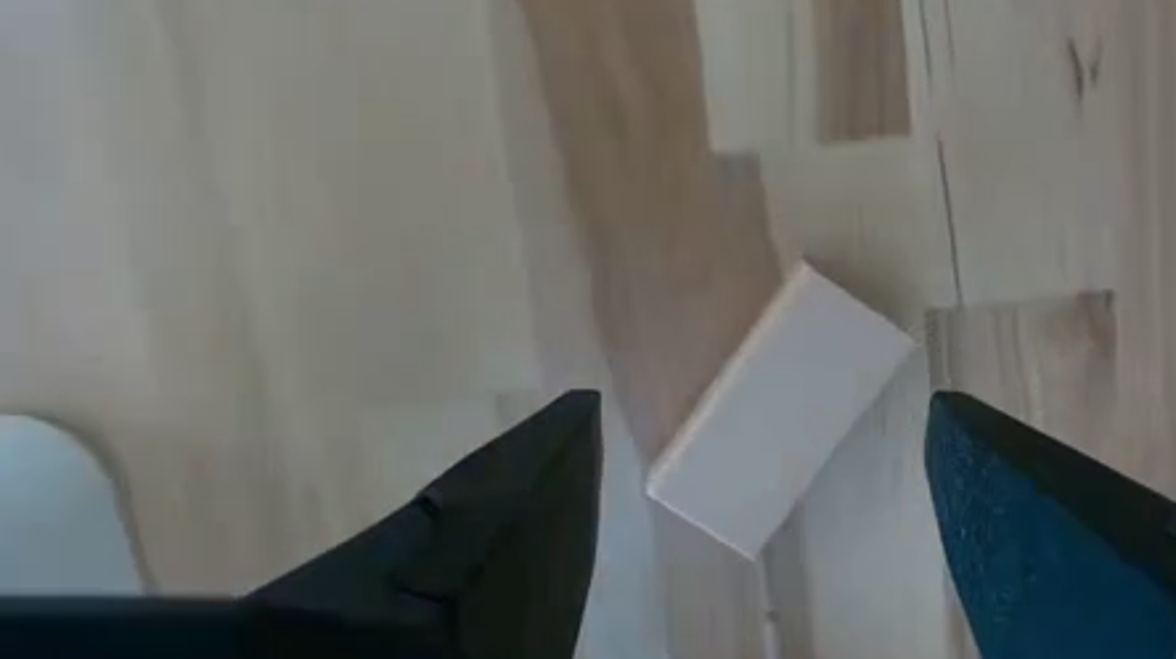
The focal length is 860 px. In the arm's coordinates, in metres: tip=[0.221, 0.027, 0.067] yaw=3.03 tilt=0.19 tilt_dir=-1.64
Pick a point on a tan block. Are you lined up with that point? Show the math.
Tan block: pixel (780, 408)
Where the gripper would land: (751, 315)
Gap right in the image: about 0.006 m
Gap up in the image: about -0.018 m
Image right, in the arm's axes = (cos(yaw), sin(yaw)) = (cos(3.03), sin(3.03)) = (-0.994, 0.111)
Image up, in the arm's axes = (-sin(yaw), cos(yaw)) = (-0.111, -0.994)
Move = gap right * image right + gap up * image up = 0.006 * (-0.994, 0.111) + (-0.018) * (-0.111, -0.994) = (-0.004, 0.019) m
Goal = tip + move = (0.221, 0.027) + (-0.004, 0.019) = (0.217, 0.046) m
Length of the move = sqrt((-0.004)^2 + 0.019^2) = 0.019 m
Lined up (within 0.02 m)? 0.019 < 0.02, so yes
